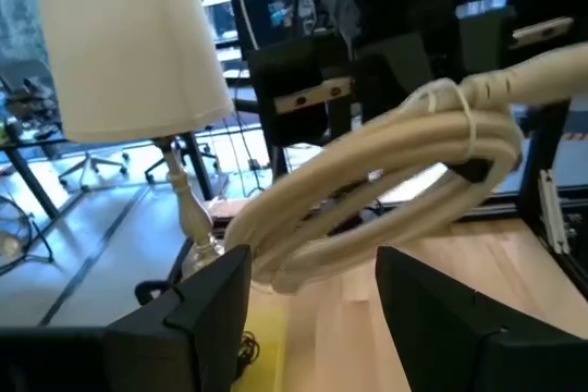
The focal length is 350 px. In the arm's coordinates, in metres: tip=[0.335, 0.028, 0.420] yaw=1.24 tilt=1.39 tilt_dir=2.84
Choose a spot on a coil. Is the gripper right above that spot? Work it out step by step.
Coil: pixel (384, 185)
Going straight down, the gripper lands: below the image
Error right in the image ~ 0.029 m
Error up in the image ~ 0.029 m
Image right, in the arm's axes = (cos(yaw), sin(yaw)) = (cos(1.24), sin(1.24)) = (0.325, 0.946)
Image up, in the arm's axes = (-sin(yaw), cos(yaw)) = (-0.946, 0.325)
Move = error right * image right + error up * image up = 0.029 * (0.325, 0.946) + 0.029 * (-0.946, 0.325) = (-0.018, 0.037) m
Target = tip + move = (0.335, 0.028) + (-0.018, 0.037) = (0.317, 0.065) m
Distance to move = sqrt((-0.018)**2 + 0.037**2) = 0.041 m
Lined up (within 0.02 m)? 0.041 >= 0.02, so no
